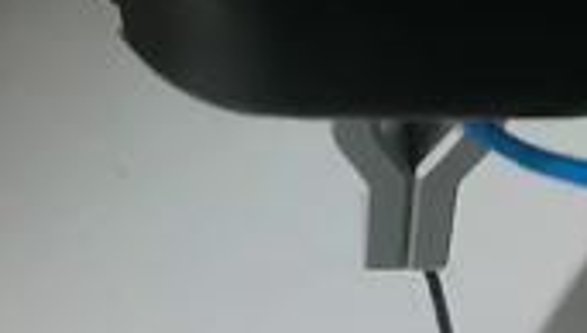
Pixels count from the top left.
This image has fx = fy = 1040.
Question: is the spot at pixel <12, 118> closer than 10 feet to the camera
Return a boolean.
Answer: True

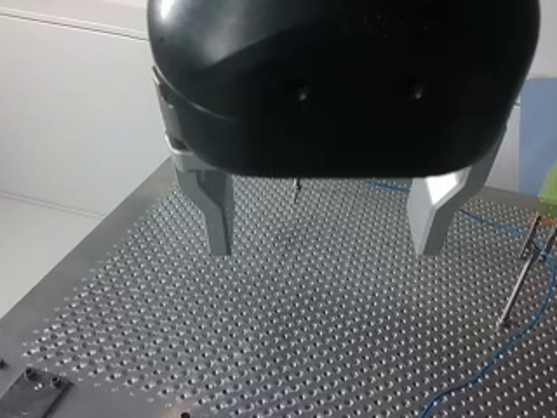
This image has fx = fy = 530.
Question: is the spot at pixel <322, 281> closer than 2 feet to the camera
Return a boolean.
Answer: False

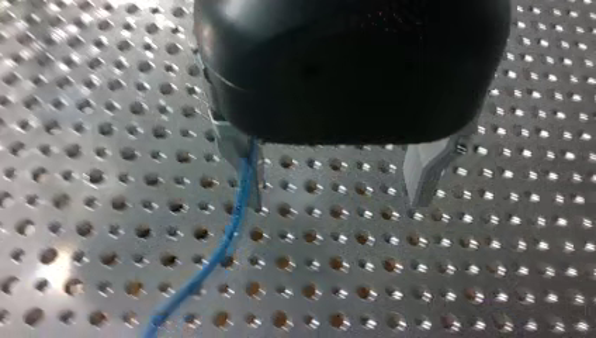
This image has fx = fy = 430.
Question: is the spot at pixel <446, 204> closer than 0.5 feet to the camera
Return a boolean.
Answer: False

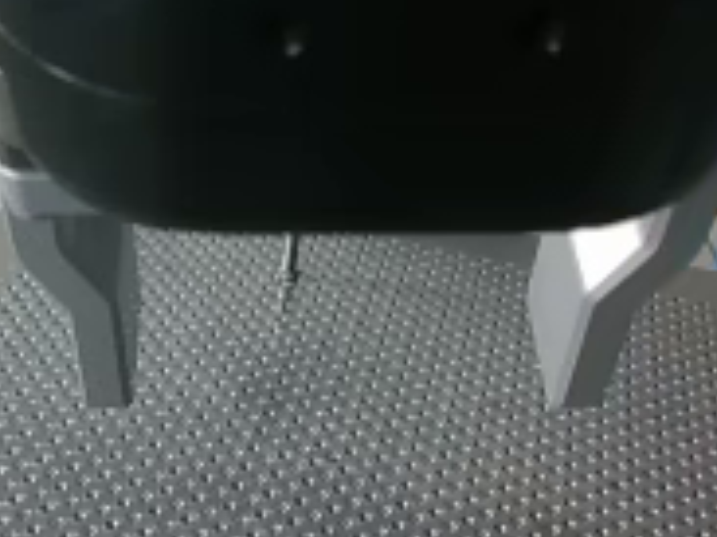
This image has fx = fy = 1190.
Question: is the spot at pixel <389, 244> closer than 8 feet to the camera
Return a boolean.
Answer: True

